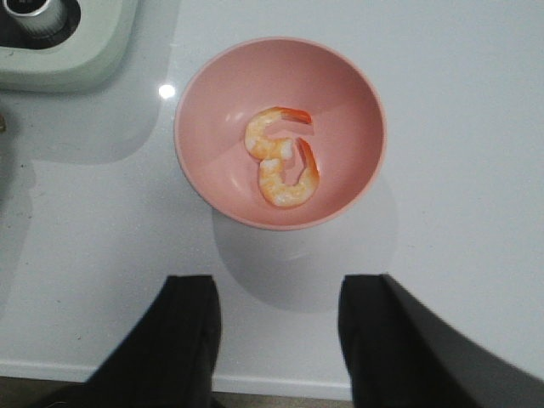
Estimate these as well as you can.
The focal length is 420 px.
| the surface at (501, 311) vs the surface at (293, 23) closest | surface at (501, 311) |
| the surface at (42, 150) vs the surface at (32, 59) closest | surface at (32, 59) |
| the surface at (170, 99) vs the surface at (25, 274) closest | surface at (25, 274) |
